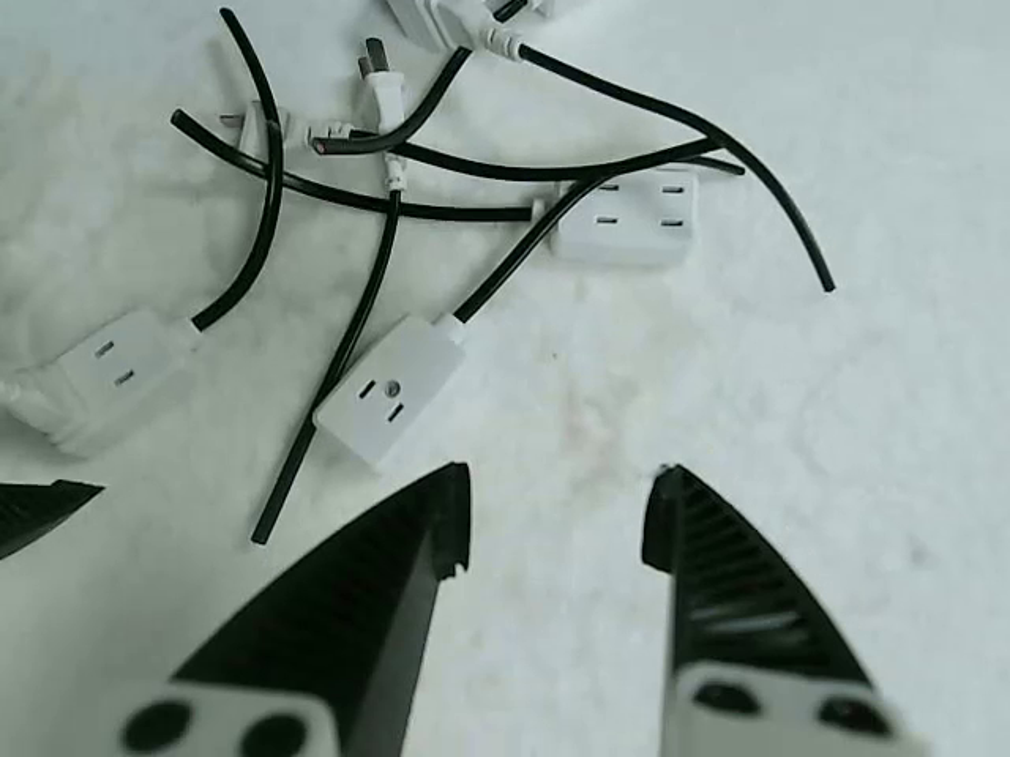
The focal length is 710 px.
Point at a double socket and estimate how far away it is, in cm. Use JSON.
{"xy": [632, 213], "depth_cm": 23.8}
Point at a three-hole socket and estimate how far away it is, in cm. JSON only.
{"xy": [392, 390], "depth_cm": 22.8}
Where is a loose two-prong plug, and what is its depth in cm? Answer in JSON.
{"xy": [376, 71], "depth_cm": 25.1}
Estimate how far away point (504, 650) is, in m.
0.233
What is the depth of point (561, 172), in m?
0.241
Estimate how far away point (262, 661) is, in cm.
8.2
